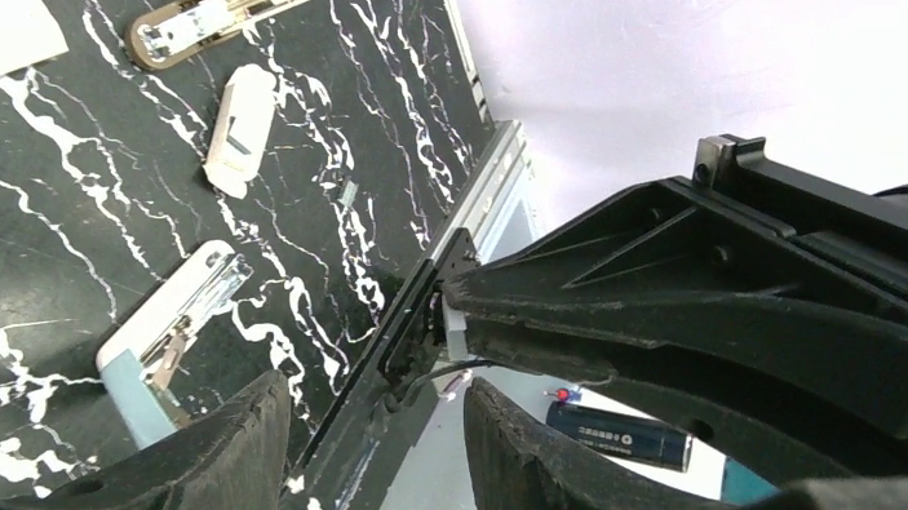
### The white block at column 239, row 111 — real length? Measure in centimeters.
Along its longest axis, the white block at column 239, row 111 measures 8.4 cm.

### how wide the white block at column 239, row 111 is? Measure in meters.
To grasp the white block at column 239, row 111, the gripper must open about 0.034 m.

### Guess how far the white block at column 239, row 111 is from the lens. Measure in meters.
The depth of the white block at column 239, row 111 is 0.344 m.

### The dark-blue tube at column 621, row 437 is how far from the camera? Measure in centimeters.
The dark-blue tube at column 621, row 437 has a depth from the camera of 83.4 cm.

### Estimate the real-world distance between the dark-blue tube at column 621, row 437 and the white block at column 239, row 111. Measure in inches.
From the dark-blue tube at column 621, row 437 to the white block at column 239, row 111 it is 28.9 in.

